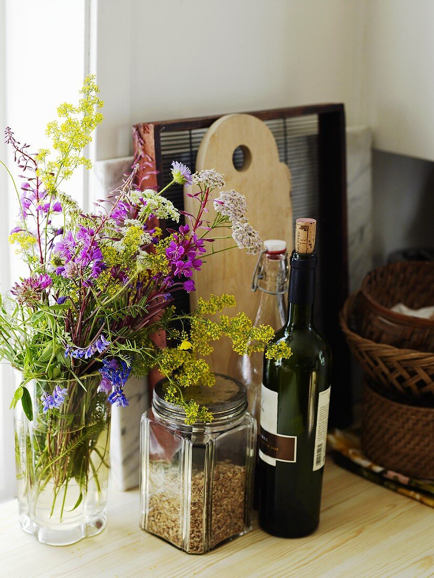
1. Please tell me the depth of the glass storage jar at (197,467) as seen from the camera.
1.059 metres
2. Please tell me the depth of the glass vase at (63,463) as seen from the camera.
1.052 metres
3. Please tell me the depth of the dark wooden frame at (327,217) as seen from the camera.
1.360 metres
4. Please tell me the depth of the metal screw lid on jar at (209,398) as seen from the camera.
1.074 metres
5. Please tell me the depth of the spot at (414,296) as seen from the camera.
1.380 metres
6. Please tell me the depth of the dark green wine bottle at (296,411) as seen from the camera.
1.073 metres
